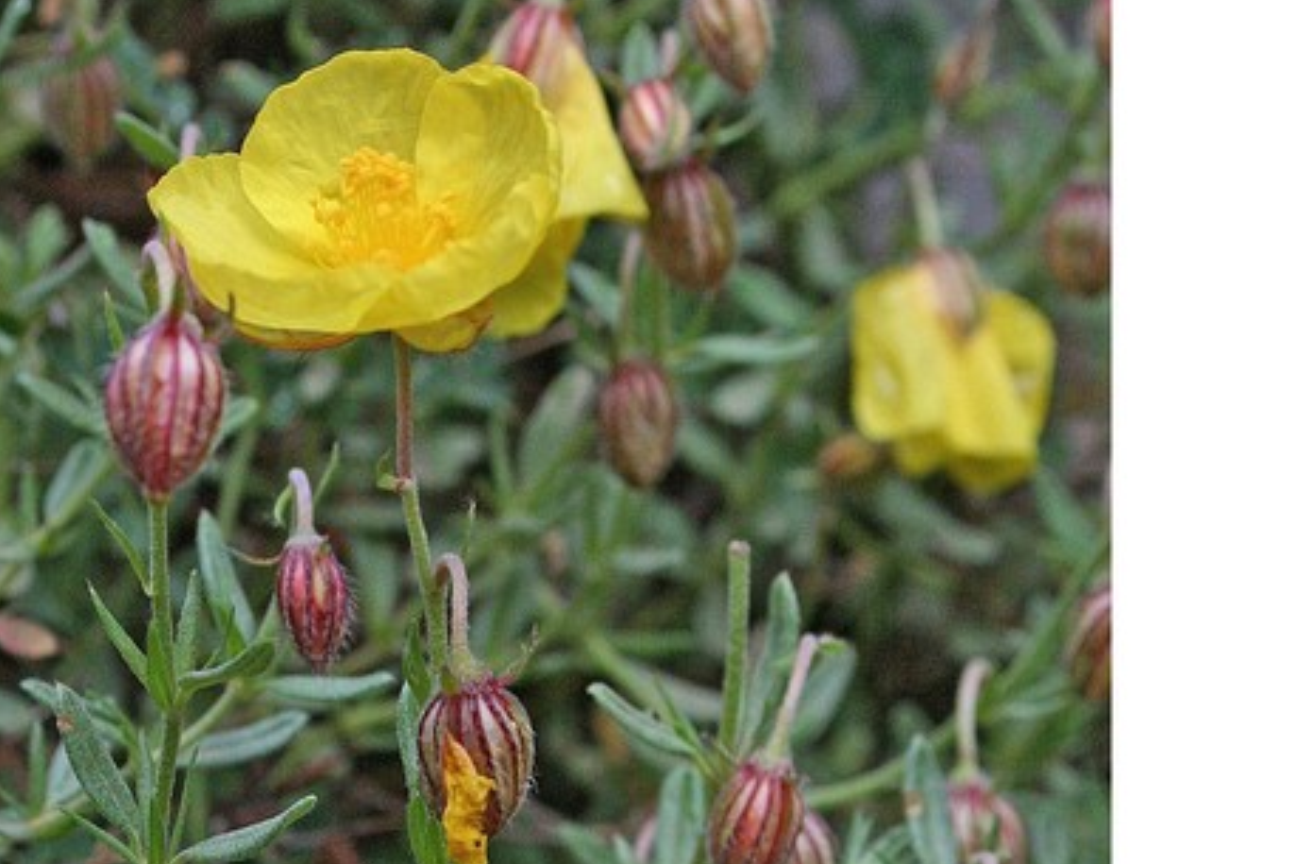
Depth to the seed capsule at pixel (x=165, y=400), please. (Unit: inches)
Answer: 8.2 inches
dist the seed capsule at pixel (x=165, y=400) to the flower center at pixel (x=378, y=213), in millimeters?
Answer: 20 millimeters
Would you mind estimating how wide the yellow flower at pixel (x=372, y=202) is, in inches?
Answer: 0.9 inches
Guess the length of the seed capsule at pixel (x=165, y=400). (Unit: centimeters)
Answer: 1.0 centimeters
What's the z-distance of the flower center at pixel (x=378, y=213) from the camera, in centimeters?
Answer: 21.9 centimeters
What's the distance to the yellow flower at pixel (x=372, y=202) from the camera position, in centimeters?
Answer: 22.0 centimeters
